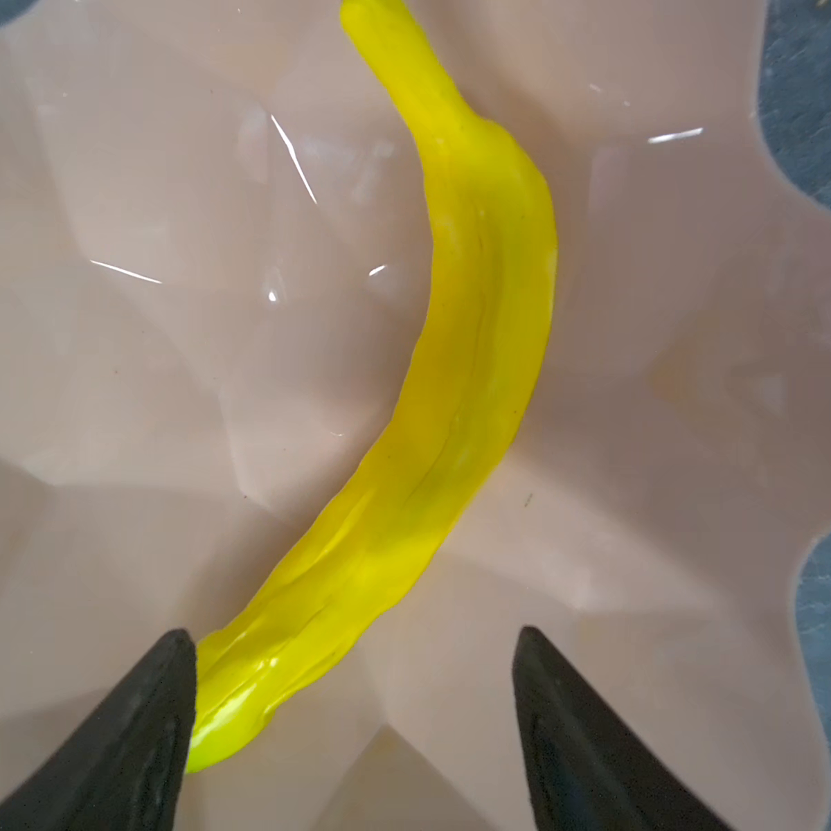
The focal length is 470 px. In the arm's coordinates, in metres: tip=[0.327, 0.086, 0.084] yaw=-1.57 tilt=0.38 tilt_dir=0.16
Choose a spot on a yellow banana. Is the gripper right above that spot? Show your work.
Yellow banana: pixel (358, 561)
Spot straight below the gripper: (367, 565)
Error right in the picture ≈ -0.003 m
Error up in the picture ≈ 0.001 m
Picture right, in the arm's axes = (cos(yaw), sin(yaw)) = (cos(-1.57), sin(-1.57)) = (0.001, -1.000)
Picture up, in the arm's axes = (-sin(yaw), cos(yaw)) = (1.000, 0.001)
Move = error right · picture right + error up · picture up = -0.003 · (0.001, -1.000) + 0.001 · (1.000, 0.001) = (0.001, 0.003) m
Goal = tip + move = (0.327, 0.086) + (0.001, 0.003) = (0.328, 0.089) m
Length of the move = √(0.001² + 0.003²) = 0.003 m
Lined up (within 0.02 m)? 0.003 < 0.02, so yes
